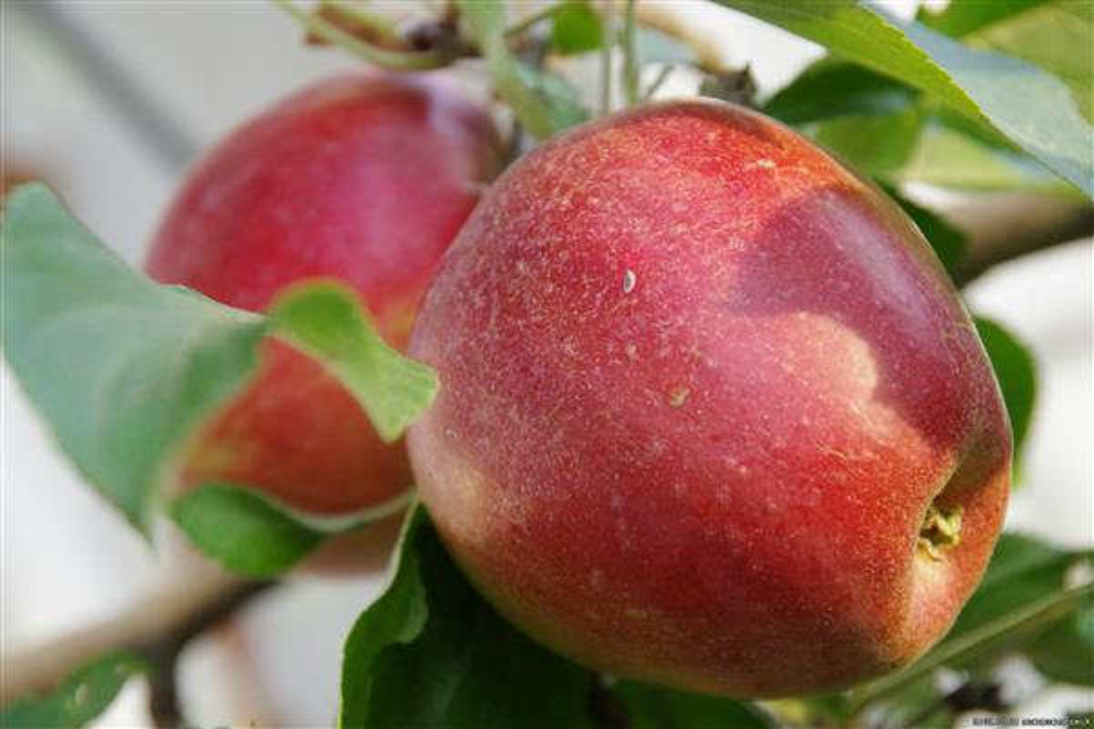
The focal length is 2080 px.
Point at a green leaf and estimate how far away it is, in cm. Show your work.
Position in the image: (263, 527)
Opposite edges: (175, 522), (405, 507)
Apparent size = √((405 − 175)² + (522 − 507)²) = 230 px
Actual size ≈ 3.3 cm
Distance from the camera = focal length × actual size / apparent size = 2080 × 3.3 / 230 = 29.8 cm
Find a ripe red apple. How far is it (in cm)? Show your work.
Position in the image: (710, 409)
Opposite edges: (491, 190), (934, 638)
Apparent size = √((934 − 491)² + (638 − 190)²) = 630 px
Actual size ≈ 7.4 cm
Distance from the camera = focal length × actual size / apparent size = 2080 × 7.4 / 630 = 24.4 cm
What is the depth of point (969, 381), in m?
0.244
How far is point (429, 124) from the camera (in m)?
0.337
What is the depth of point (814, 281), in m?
0.241
